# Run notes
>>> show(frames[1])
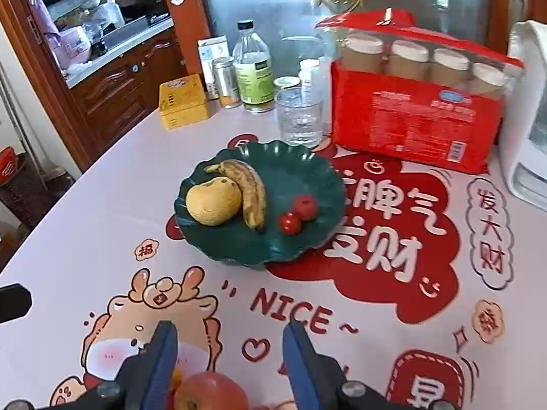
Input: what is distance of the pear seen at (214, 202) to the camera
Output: The depth is 399 mm.
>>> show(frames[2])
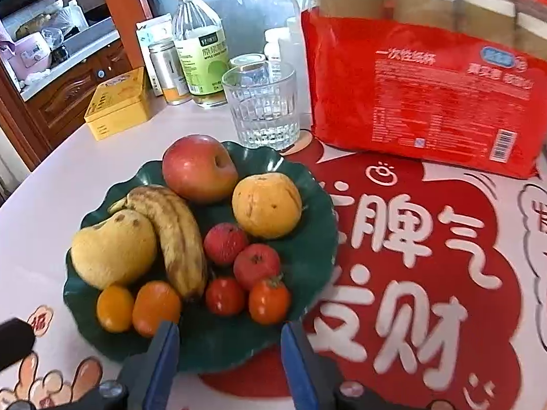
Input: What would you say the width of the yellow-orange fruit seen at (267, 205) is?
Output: roughly 53 mm
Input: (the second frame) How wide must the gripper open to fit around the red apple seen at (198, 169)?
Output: Around 63 mm across.
